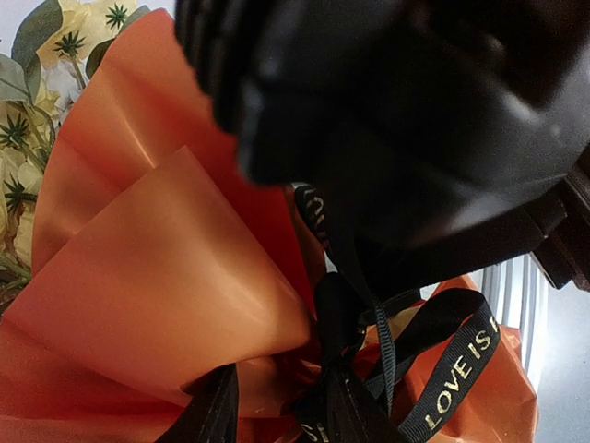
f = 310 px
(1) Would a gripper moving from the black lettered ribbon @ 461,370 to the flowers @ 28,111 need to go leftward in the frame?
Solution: yes
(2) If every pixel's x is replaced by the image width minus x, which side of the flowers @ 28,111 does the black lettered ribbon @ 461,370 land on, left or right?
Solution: left
